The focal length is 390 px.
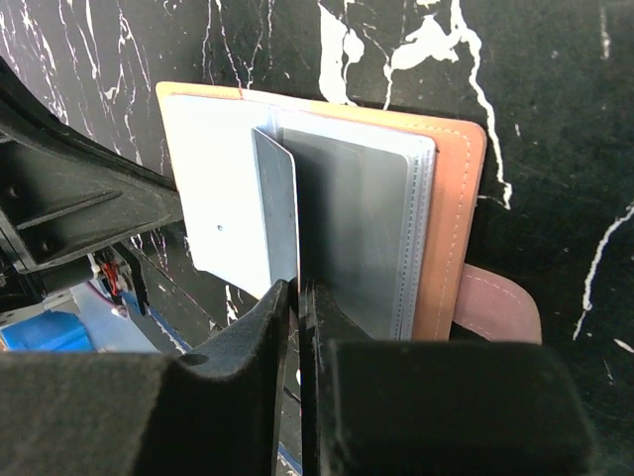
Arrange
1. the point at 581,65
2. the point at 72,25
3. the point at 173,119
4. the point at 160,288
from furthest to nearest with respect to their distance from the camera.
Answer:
the point at 160,288, the point at 72,25, the point at 173,119, the point at 581,65

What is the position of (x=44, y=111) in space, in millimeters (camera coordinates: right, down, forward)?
(-142, -67, 200)

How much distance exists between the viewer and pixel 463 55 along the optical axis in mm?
95

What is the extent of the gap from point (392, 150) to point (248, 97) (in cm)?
7.0

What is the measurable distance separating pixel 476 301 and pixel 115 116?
0.824 feet

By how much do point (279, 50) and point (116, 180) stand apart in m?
0.113

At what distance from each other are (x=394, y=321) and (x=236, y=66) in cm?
11.6

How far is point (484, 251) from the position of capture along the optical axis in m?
0.111

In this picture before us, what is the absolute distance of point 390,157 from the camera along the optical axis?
117 millimetres

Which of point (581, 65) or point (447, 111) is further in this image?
point (447, 111)

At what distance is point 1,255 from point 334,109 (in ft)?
0.573

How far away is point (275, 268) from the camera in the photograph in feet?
0.561

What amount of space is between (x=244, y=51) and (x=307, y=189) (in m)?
0.060

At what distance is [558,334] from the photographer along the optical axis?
0.343 feet

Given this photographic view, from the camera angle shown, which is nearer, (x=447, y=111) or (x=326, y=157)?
(x=447, y=111)

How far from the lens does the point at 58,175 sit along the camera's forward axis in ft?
0.614

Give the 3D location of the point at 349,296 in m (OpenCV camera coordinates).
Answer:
(0.012, 0.020, 0.144)

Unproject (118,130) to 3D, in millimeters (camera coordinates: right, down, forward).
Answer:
(-136, -76, 264)

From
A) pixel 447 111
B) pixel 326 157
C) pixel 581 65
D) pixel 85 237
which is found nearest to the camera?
pixel 581 65

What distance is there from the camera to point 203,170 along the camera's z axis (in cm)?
18.2

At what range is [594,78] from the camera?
0.261ft

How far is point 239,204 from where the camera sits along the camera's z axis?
0.177m

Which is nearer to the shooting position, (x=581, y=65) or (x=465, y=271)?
(x=581, y=65)
